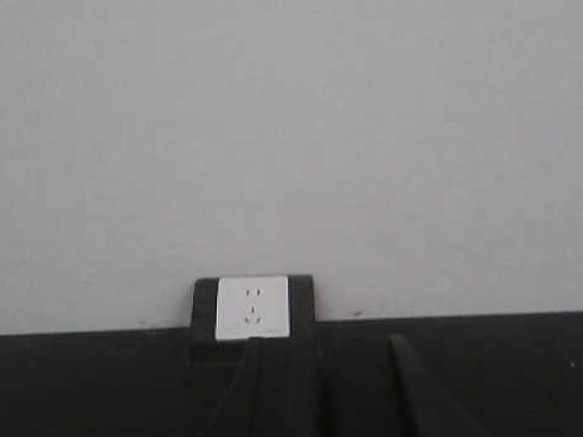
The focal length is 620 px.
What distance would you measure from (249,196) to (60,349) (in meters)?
0.300

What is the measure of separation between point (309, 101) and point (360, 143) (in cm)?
8.1

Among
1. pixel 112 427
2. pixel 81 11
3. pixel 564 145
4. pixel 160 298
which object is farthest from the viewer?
pixel 160 298

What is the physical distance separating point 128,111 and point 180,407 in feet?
1.123

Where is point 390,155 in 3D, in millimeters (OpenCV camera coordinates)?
(122, -78, 751)

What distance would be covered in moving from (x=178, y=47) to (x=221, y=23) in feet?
0.185

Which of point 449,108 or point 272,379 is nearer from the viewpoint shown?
point 272,379

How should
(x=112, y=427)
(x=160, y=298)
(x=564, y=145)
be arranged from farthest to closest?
(x=160, y=298)
(x=564, y=145)
(x=112, y=427)

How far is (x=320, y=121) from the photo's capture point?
738mm

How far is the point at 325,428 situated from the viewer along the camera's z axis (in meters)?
0.093

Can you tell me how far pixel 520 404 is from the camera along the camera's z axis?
626 millimetres

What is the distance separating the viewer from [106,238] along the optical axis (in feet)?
2.553

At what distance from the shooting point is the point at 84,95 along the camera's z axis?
2.384 ft

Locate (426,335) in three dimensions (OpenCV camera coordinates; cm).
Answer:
(17.2, 15.0, 77.4)

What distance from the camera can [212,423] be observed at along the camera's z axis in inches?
3.71

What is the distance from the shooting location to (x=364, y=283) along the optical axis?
0.803 meters

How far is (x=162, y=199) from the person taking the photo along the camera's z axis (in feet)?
2.505

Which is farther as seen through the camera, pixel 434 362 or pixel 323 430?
pixel 434 362

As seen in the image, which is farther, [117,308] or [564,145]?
[117,308]

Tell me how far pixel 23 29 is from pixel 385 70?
41.2 centimetres

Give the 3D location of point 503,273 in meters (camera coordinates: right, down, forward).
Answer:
(0.281, 0.073, 0.797)

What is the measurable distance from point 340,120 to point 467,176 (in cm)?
17.6

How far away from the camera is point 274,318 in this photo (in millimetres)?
743
